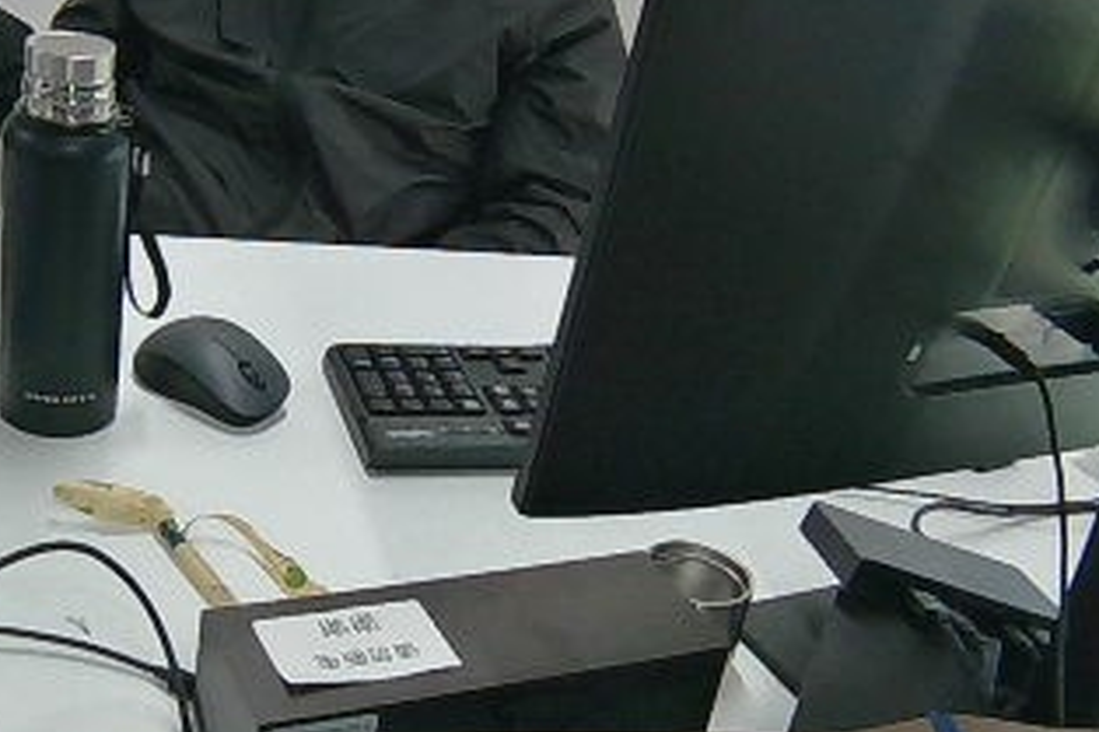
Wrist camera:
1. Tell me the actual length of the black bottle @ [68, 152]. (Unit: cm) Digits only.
22.7
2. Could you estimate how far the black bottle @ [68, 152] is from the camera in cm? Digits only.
86.4
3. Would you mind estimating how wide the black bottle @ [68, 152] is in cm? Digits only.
6.7
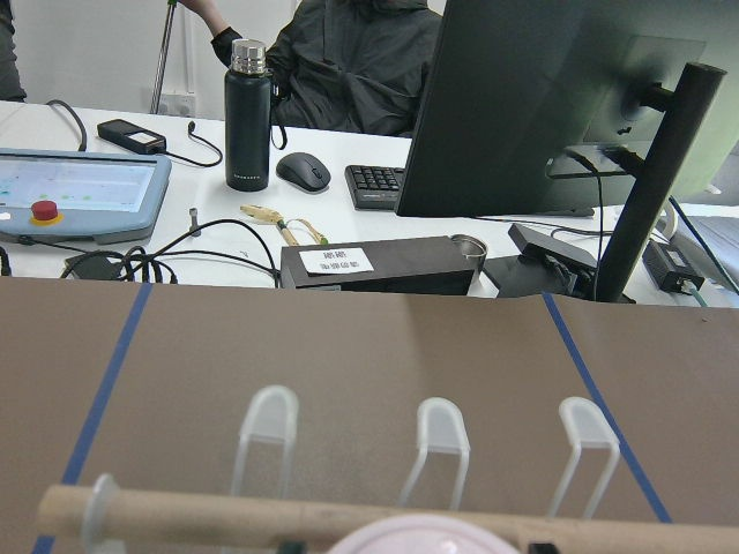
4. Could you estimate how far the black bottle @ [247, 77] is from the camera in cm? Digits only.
78.0
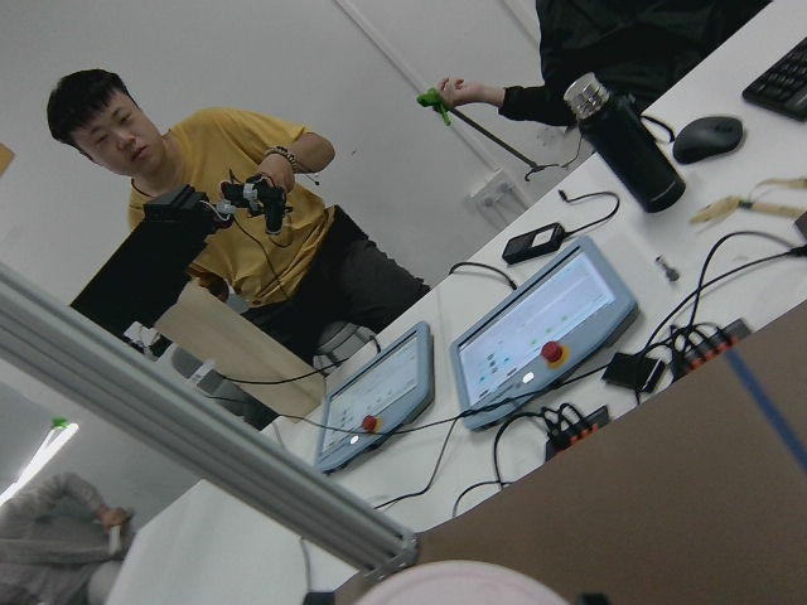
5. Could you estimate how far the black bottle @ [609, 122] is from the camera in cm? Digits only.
80.1
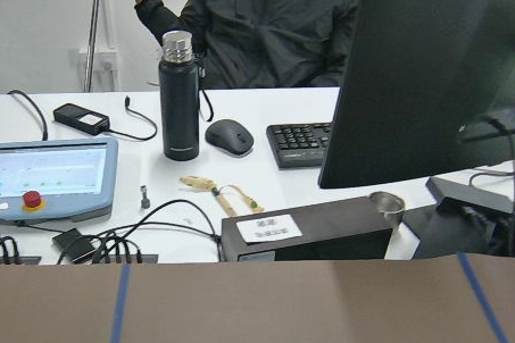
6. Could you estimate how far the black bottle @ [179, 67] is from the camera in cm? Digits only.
88.0
